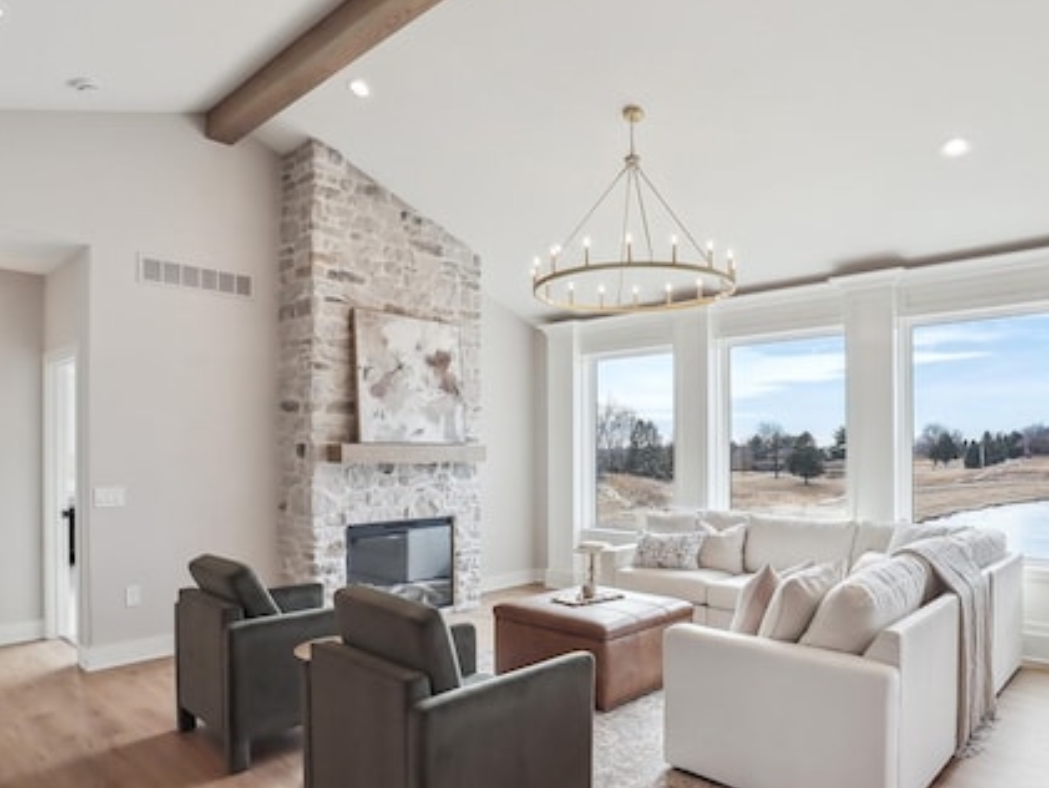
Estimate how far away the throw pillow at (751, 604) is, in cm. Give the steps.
Edges: (768, 564), (739, 634)
Real size ≈ 32.6 cm
Size in the image = √((768 − 739)² + (634 − 564)²) = 76 px
Focal length ≈ 750 px
Depth = focal length × real size / size in the image = 750 × 32.6 / 76 = 321.7 cm
